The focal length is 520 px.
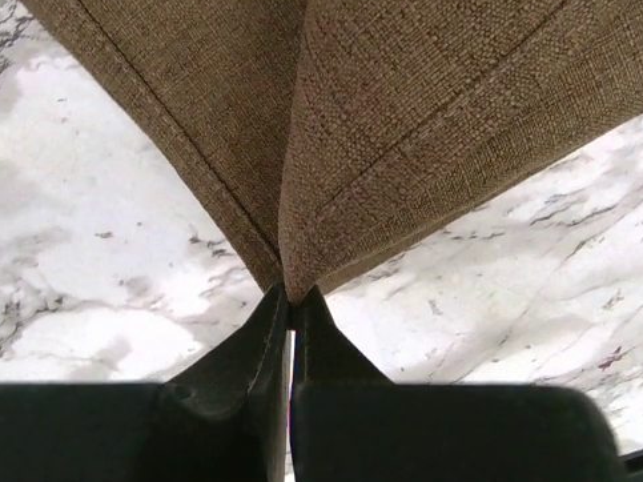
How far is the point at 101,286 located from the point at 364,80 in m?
0.139

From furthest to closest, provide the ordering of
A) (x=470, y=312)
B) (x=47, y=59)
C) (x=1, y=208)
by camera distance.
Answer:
1. (x=470, y=312)
2. (x=1, y=208)
3. (x=47, y=59)

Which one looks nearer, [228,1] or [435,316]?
[228,1]

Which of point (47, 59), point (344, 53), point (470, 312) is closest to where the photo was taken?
point (344, 53)

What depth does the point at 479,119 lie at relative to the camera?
0.431ft

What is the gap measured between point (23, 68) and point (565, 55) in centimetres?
15.5

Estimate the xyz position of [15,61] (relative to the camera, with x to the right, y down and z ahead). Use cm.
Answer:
(-9.3, -5.5, 15.6)

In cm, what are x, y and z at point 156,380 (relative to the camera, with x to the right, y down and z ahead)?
(-7.5, 6.3, 23.8)

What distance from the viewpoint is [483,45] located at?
124mm

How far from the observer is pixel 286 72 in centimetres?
15.3

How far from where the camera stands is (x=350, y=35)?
12.3cm

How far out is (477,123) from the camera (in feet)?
0.432

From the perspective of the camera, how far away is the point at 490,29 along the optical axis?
0.403 feet

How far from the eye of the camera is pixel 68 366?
0.233 m

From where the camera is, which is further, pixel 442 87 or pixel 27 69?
pixel 27 69

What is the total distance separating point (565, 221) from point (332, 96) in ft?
0.357

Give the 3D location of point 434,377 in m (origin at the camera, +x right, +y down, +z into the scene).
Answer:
(0.051, 0.061, 0.236)

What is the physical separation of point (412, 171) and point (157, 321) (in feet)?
0.439

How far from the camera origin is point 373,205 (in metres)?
0.136

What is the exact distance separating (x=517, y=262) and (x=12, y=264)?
195 mm

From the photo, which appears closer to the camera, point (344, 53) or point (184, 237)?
point (344, 53)

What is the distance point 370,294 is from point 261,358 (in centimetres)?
12.2

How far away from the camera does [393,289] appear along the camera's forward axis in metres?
0.207
